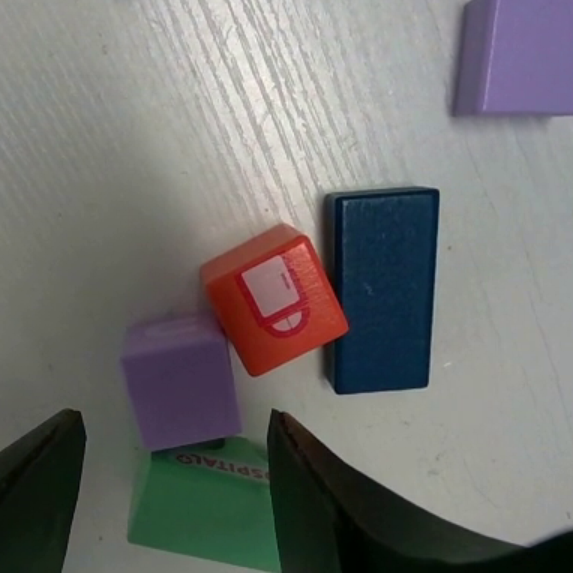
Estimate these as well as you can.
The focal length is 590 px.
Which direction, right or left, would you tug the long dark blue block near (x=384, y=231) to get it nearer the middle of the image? left
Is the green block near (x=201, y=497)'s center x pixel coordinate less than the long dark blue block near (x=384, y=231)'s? yes
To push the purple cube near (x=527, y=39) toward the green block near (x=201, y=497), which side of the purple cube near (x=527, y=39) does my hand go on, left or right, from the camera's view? right
